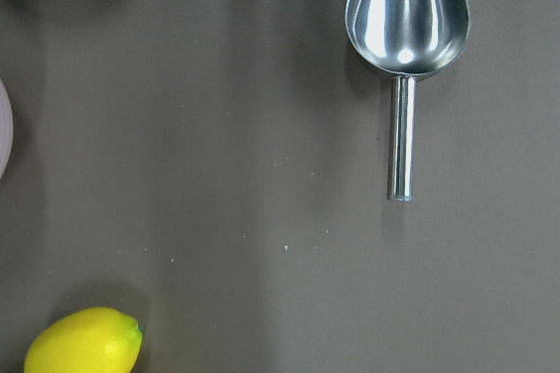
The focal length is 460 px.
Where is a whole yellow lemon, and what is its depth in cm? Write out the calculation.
Pixel: (96, 338)
Edge pixels: (35, 339), (141, 339)
Apparent size = 141 − 35 = 106 px
Real size ≈ 7.7 cm
Depth = focal length × real size / apparent size = 460 × 7.7 / 106 = 33.4 cm
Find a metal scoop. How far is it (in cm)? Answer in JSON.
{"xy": [408, 5], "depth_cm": 37.0}
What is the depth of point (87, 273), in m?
0.390
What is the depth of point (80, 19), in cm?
40.2
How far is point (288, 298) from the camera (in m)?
0.384
